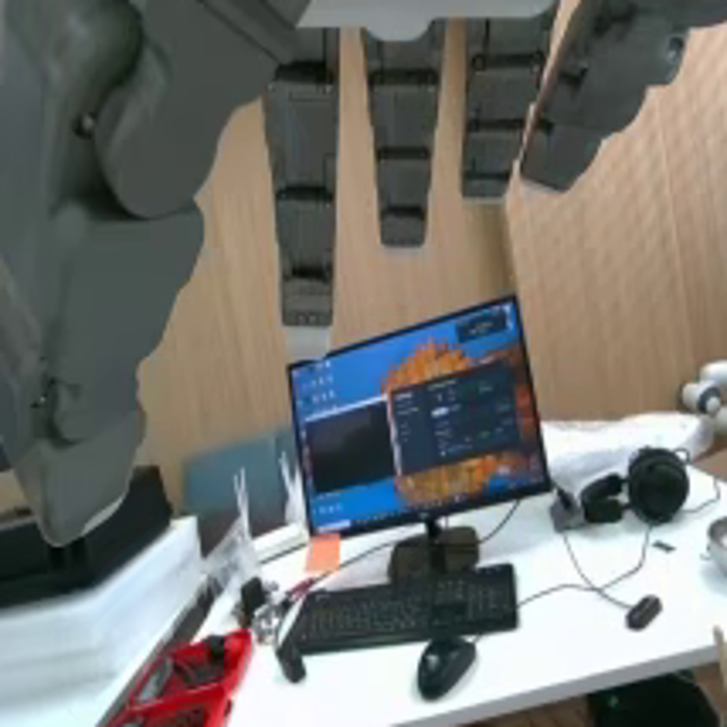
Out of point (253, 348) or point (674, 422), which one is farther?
point (253, 348)

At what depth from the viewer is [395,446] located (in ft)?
3.508

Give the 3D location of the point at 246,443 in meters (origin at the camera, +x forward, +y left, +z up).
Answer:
(2.761, 0.690, -0.354)

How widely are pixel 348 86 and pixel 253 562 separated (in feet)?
7.350

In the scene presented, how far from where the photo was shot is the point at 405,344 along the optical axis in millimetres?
1074

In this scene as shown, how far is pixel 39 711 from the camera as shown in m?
0.977

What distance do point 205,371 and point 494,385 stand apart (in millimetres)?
2258

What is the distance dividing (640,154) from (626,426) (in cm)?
182.5

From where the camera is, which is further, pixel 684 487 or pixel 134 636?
pixel 134 636

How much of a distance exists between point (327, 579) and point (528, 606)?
491mm

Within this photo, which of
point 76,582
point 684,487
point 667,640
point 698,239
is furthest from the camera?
point 698,239

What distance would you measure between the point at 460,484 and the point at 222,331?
7.082 ft

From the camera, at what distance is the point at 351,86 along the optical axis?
2.732 m

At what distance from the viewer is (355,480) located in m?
1.090

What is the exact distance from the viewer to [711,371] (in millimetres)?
2335

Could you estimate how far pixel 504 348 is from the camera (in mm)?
1017

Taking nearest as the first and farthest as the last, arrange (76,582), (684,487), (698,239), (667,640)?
1. (667,640)
2. (684,487)
3. (76,582)
4. (698,239)

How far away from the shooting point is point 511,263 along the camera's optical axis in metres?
2.559

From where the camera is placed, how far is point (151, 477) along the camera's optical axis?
4.082ft

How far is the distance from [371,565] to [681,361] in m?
2.176

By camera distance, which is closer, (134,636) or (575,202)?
(134,636)

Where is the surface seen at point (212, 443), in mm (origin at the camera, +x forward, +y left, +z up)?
(2914, 940, -374)

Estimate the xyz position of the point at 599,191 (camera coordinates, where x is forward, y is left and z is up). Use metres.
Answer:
(2.442, -1.261, 0.691)
